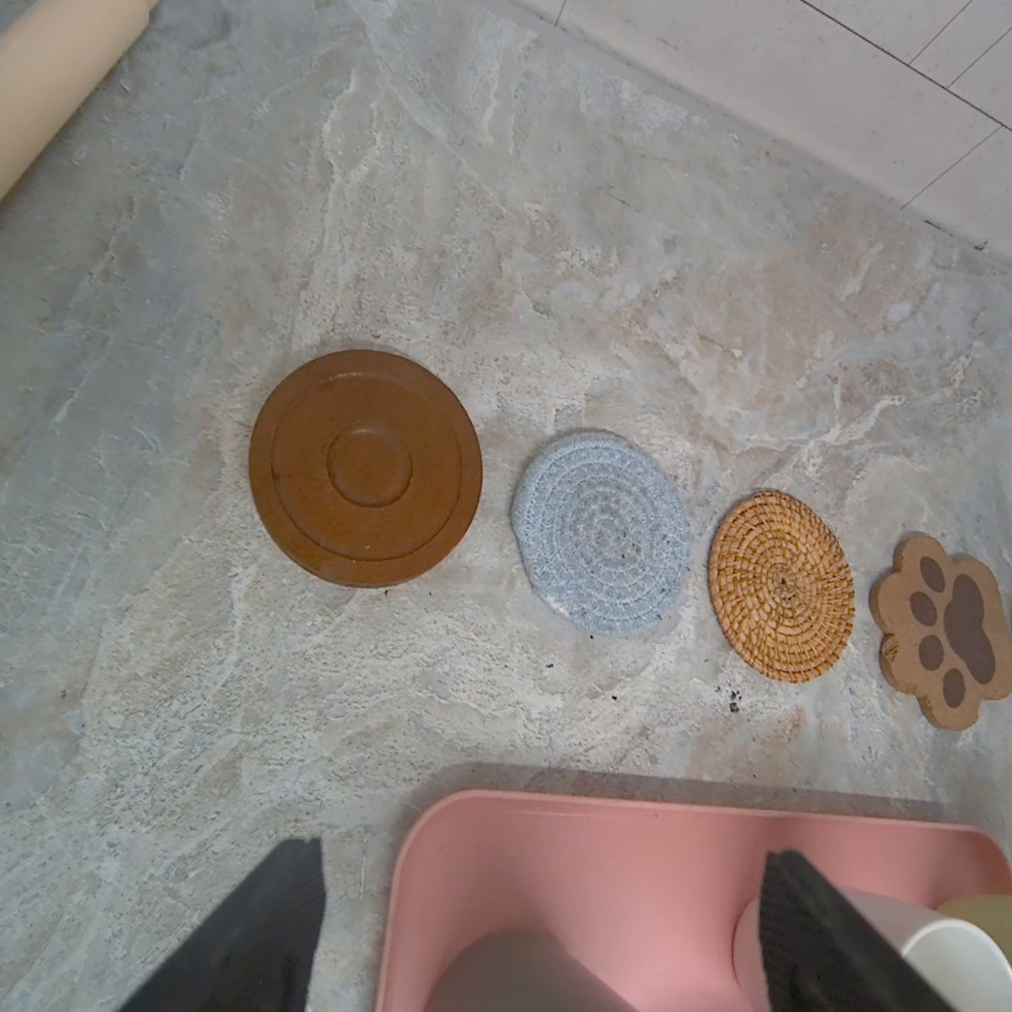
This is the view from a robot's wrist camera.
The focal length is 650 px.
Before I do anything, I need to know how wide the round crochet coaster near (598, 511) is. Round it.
11 cm
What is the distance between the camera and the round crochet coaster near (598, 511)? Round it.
35 cm
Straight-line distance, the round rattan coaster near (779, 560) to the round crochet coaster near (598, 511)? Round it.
12 cm
